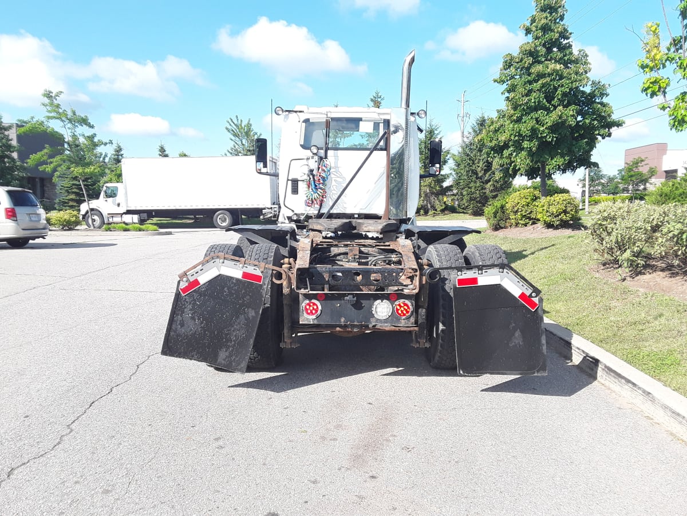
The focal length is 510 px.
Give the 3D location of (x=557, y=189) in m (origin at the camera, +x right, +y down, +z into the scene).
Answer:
(11.23, -3.59, 26.89)

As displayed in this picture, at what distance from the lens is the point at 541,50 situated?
661 inches

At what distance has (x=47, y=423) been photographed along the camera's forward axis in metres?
3.83

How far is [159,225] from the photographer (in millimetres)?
32188

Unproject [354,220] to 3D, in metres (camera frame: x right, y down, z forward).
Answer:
(0.13, -0.44, 6.04)

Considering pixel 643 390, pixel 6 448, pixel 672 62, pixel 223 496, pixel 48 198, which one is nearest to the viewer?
pixel 223 496

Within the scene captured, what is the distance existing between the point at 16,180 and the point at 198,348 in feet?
121

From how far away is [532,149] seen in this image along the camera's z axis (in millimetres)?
16828

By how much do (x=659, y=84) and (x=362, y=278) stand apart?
207 inches

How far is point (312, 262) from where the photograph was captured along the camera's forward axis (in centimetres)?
498

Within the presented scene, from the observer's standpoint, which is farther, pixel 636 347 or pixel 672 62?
pixel 672 62

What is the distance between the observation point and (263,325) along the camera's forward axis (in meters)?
4.54

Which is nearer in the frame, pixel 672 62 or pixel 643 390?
pixel 643 390

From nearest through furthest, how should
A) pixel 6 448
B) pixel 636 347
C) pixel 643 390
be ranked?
pixel 6 448, pixel 643 390, pixel 636 347

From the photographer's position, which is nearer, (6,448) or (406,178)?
(6,448)

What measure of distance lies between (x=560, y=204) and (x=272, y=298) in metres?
11.4

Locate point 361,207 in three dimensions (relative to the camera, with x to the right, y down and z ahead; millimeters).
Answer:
(236, -655, 6691)

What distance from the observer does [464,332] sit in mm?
4219

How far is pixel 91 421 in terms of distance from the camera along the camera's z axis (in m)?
3.88

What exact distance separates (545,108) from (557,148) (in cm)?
137

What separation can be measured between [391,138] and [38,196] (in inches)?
1755

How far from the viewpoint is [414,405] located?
421 cm

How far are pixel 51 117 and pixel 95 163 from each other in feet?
12.6
